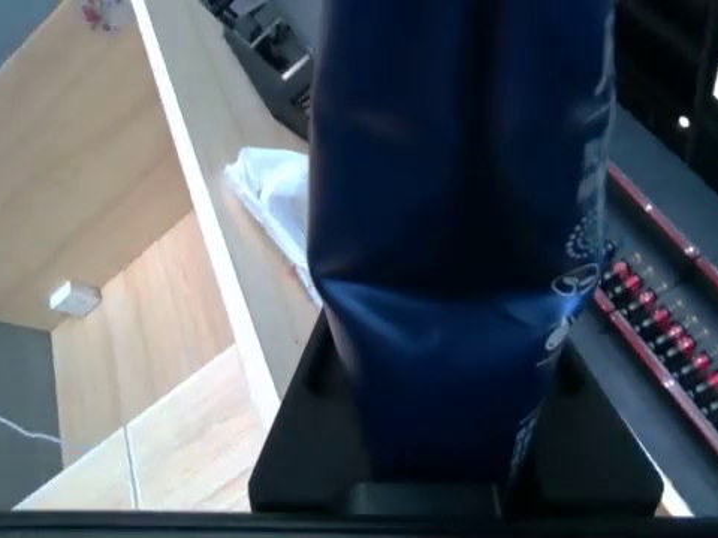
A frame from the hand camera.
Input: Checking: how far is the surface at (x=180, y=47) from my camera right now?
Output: 71.1 cm.
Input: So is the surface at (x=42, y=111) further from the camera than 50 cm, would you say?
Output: Yes.
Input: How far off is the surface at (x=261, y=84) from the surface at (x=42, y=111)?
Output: 41.4 cm.
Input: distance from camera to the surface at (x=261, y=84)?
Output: 96.1 cm.
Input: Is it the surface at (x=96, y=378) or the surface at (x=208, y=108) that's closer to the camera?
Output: The surface at (x=208, y=108).
